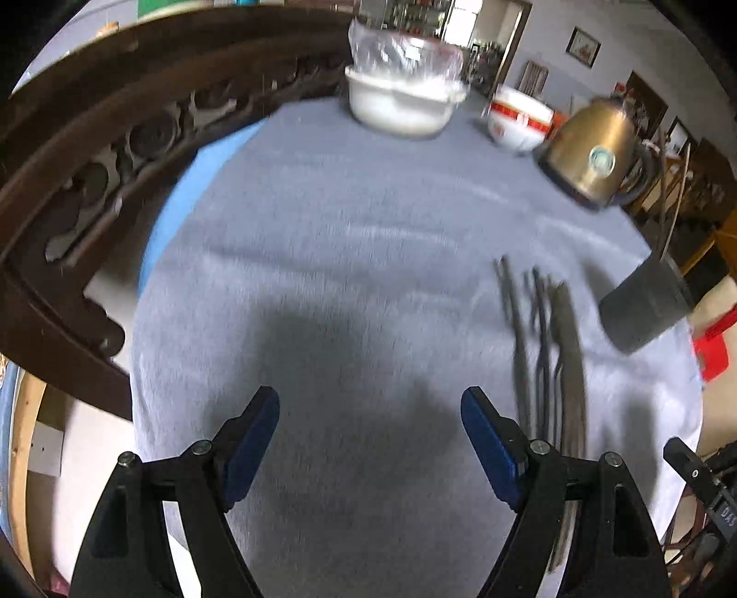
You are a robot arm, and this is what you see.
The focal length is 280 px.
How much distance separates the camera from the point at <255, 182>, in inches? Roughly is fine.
roughly 10 inches
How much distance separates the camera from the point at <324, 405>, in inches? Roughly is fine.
roughly 6 inches
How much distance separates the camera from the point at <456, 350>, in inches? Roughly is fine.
roughly 7 inches
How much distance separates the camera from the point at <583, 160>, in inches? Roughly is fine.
roughly 12 inches
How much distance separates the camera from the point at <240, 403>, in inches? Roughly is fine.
roughly 6 inches
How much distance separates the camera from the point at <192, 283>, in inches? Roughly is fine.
roughly 7 inches
